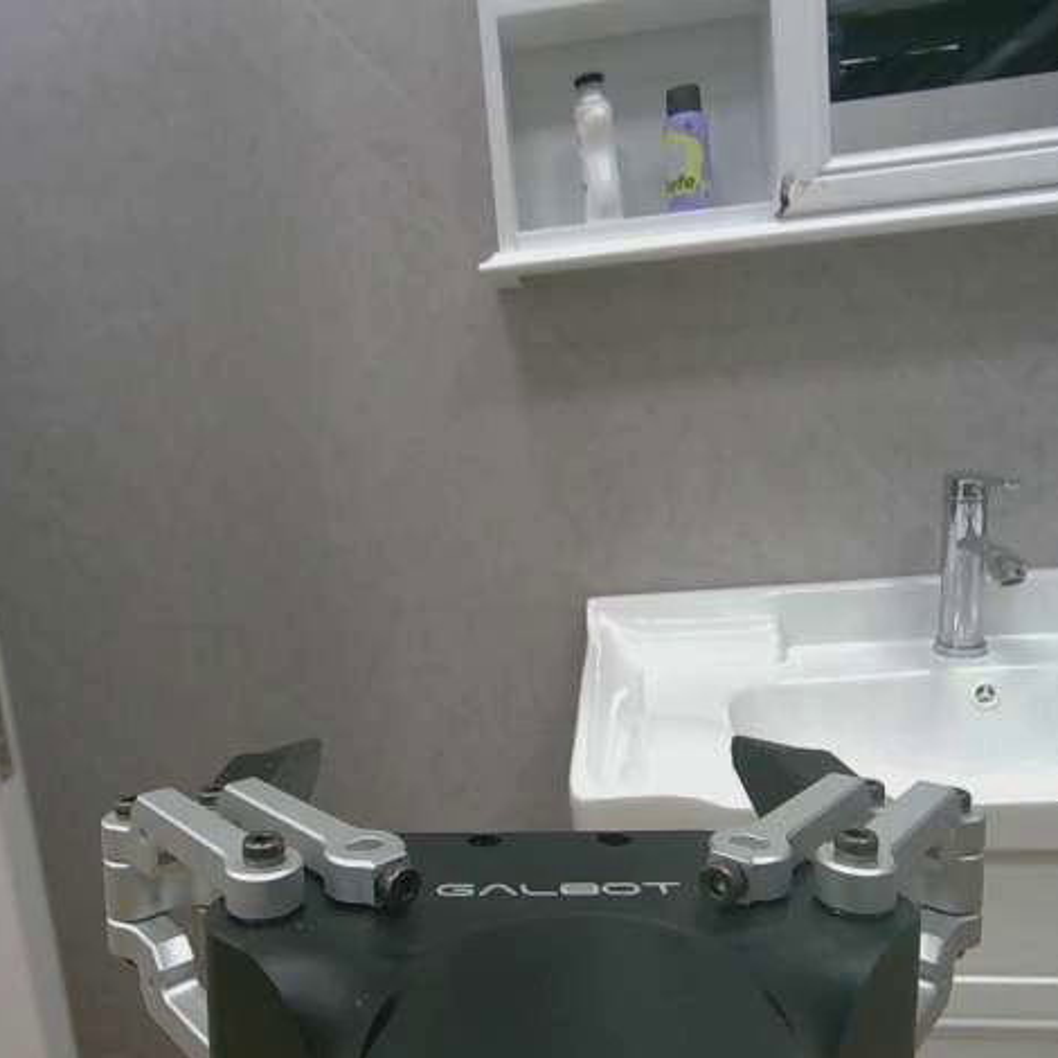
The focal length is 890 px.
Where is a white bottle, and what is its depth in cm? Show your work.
Pixel: (597, 149)
Endpoints: (587, 72), (605, 218)
Span in the image = sqrt((605 - 587)^2 + (218 - 72)^2) = 147 px
Physical span: about 14.0 cm
Depth = focal length * physical span / span in the image = 890 * 14.0 / 147 = 84.8 cm
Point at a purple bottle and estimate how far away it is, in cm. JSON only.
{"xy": [685, 149], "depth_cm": 81.7}
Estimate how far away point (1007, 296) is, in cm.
88.5
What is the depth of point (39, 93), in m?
0.966
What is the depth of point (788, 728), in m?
0.843
